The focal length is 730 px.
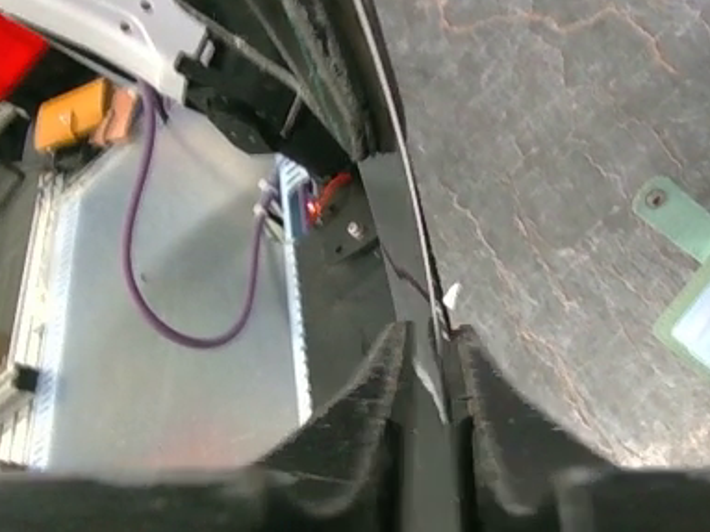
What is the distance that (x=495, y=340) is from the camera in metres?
0.410

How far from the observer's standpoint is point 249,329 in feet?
1.900

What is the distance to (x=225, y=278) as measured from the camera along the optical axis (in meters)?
0.631

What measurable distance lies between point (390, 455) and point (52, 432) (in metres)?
0.736

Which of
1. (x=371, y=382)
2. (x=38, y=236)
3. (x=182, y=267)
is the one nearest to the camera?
(x=371, y=382)

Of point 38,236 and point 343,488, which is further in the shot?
point 38,236

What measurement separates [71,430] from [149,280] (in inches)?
6.20

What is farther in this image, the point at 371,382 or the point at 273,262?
the point at 273,262

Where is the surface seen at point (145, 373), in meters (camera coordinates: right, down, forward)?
(-0.182, 0.094, 0.665)

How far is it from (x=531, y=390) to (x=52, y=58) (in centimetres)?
86.0

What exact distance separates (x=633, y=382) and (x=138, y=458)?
0.431 m

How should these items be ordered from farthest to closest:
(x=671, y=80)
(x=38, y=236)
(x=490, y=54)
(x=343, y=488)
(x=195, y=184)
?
1. (x=38, y=236)
2. (x=195, y=184)
3. (x=490, y=54)
4. (x=671, y=80)
5. (x=343, y=488)

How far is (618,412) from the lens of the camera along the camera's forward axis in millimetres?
342

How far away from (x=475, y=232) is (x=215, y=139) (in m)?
0.375

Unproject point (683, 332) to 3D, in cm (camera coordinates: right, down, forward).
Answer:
(15.2, 3.1, 32.3)

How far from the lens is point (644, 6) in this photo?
42.1 cm

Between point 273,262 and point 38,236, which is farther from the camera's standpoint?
point 38,236

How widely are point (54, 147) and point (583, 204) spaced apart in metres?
0.747

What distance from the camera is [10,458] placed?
79.0 centimetres

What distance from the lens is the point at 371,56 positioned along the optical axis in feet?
0.480

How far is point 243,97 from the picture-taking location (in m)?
0.464

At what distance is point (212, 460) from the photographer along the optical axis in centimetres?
55.1

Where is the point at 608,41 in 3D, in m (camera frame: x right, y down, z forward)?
(0.157, -0.139, 0.431)
